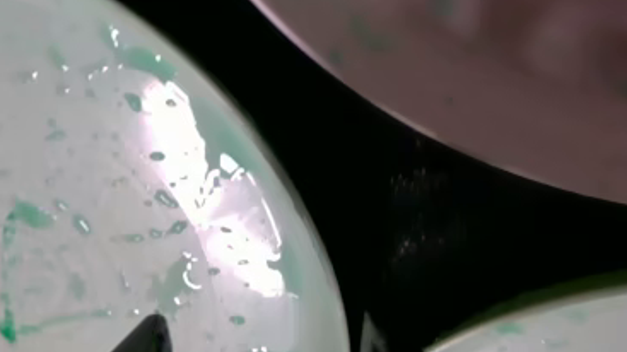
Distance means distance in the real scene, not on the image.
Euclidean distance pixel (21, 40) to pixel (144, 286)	6.6 cm.
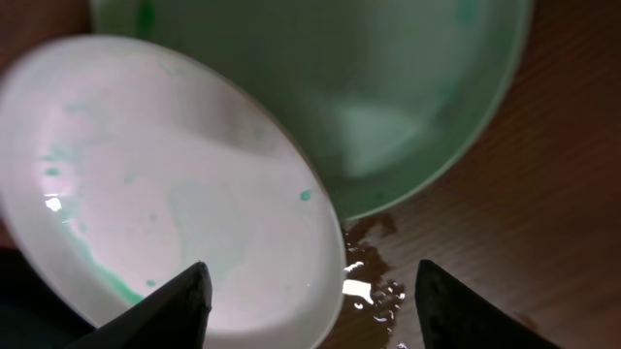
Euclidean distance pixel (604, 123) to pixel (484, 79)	6.1 cm.
